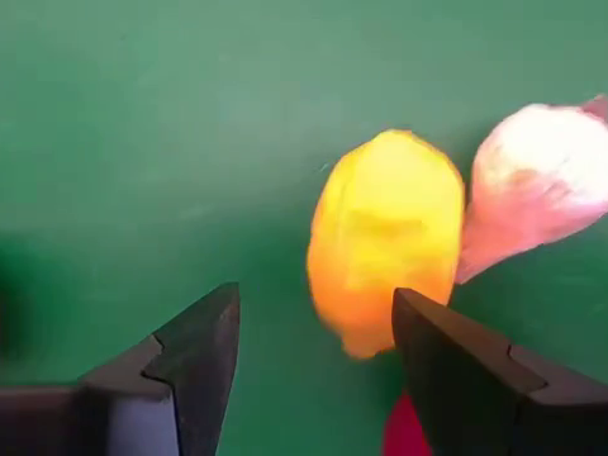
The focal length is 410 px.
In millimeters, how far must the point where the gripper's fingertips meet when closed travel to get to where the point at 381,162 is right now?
42

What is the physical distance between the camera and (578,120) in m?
0.117

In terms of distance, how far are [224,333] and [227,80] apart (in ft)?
0.351

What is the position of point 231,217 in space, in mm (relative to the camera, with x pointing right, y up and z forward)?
(-29, 4, 161)

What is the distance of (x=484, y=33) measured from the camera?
0.146 m

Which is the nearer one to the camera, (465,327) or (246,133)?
(465,327)

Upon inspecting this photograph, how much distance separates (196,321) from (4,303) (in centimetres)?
14.8

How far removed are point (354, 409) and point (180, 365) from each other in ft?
0.399

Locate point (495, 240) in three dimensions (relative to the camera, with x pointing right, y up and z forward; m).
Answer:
(0.061, -0.004, 0.134)

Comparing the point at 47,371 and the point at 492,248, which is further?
the point at 47,371

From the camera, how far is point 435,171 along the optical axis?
0.379ft

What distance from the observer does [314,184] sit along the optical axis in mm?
157

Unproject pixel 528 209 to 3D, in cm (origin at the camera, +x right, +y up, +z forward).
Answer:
(6.5, 0.5, 12.1)

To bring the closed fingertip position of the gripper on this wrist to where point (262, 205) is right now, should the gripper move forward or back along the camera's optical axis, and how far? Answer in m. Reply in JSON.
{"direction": "forward", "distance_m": 0.050}

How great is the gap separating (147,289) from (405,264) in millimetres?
108

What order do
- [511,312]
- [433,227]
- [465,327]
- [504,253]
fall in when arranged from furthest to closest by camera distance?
1. [511,312]
2. [504,253]
3. [433,227]
4. [465,327]

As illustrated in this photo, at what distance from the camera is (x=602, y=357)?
155 millimetres

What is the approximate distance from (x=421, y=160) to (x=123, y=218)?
0.118 meters

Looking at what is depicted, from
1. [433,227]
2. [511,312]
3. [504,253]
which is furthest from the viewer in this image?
[511,312]

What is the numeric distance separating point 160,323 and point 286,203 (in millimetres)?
74

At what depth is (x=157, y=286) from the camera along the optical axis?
0.167 m

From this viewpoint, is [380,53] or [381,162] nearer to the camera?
[381,162]

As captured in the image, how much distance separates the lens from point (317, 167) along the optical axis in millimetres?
156

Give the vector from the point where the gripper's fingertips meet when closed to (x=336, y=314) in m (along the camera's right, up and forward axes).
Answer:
(0.005, -0.006, 0.009)

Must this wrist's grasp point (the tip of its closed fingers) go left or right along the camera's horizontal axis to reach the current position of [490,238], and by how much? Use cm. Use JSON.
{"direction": "right", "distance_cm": 5.5}

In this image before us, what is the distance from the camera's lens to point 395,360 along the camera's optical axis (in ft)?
0.528

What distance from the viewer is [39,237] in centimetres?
16.9
